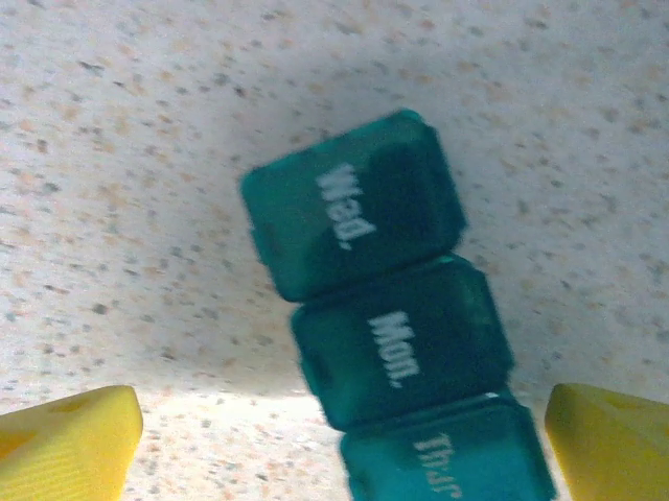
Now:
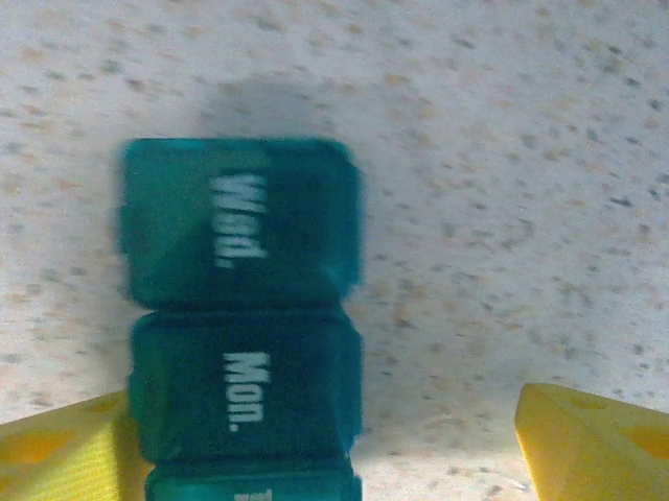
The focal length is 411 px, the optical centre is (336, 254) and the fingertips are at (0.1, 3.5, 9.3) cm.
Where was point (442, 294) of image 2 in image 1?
[518, 271]
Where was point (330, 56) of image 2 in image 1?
[405, 51]
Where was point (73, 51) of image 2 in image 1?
[194, 69]
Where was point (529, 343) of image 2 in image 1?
[614, 324]
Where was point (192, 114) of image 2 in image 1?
[285, 112]
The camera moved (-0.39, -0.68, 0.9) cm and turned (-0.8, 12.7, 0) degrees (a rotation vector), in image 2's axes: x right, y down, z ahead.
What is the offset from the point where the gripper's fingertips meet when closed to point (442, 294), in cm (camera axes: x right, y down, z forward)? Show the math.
Same point in image 1: (518, 271)
Lens distortion: small
With the camera's turn undone = (518, 271) rotated by (0.8, -12.7, 0) degrees = (417, 264)
Shift in y = 264 - 294 = -30 px
Pixels from centre = 264 - 254 = 10 px
Depth = (focal length · move down - pixels from centre · move ahead) / shift = (411 · (-0.68) - 10 · 0.9) / (-30) = (-279.48 - 9) / (-30) = -288.48 / (-30) = 9.6 cm
Right of the camera = (x - centre x) · depth / focal length = (442 - 336) · 9.6 / 411 = 2.5 cm
Down from the camera = (y - centre y) · depth / focal length = (294 - 254) · 9.6 / 411 = 0.9 cm
From the fingertips = (right, down, depth) - fingertips = (2.5, 0.9, 9.6) - (0.1, 3.5, 9.3) = (2.4, -2.6, 0.3) cm
Would closing now pinch that exact spot? no
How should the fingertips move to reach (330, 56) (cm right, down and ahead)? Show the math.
Same point in image 1: (405, 51)
Lens distortion: small
With the camera's turn undone = (405, 51) rotated by (0.8, -12.7, 0) degrees = (313, 46)
Shift in x = 313 - 330 = -17 px
Pixels from centre = 313 - 336 = -23 px
Depth = (focal length · move right - pixels from centre · move ahead) / shift = (411 · (-0.39) - (-23) · 0.9) / (-17) = (-160.29 - (-20.7)) / (-17) = -139.59 / (-17) = 8.2 cm
Right of the camera = (x - centre x) · depth / focal length = (330 - 336) · 8.2 / 411 = -0.1 cm
Down from the camera = (y - centre y) · depth / focal length = (56 - 254) · 8.2 / 411 = -4.0 cm
From the fingertips = (right, down, depth) - fingertips = (-0.1, -4.0, 8.2) - (0.1, 3.5, 9.3) = (-0.2, -7.5, -1.1) cm
Would closing now pinch that exact spot? no
